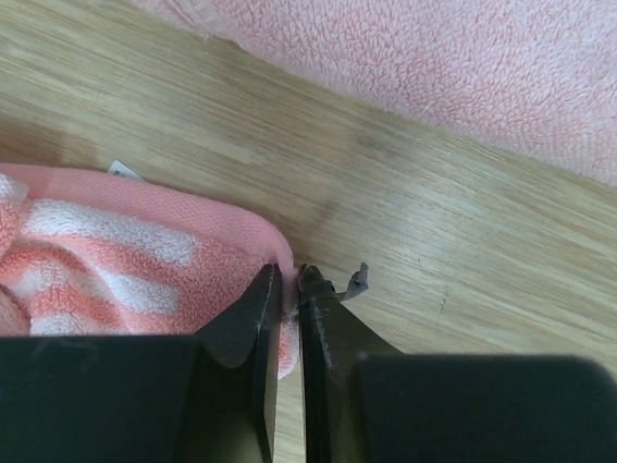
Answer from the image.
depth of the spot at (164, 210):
0.136 m
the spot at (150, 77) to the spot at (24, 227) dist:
0.058 m
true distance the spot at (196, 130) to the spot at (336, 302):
0.071 m
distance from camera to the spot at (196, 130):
0.133 m
